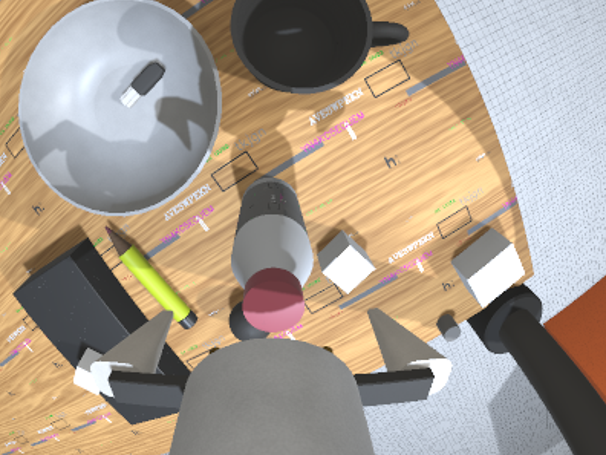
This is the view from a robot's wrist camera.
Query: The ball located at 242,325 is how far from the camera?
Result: 312 mm
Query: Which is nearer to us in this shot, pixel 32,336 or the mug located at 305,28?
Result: the mug located at 305,28
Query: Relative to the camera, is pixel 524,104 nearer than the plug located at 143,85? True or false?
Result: false
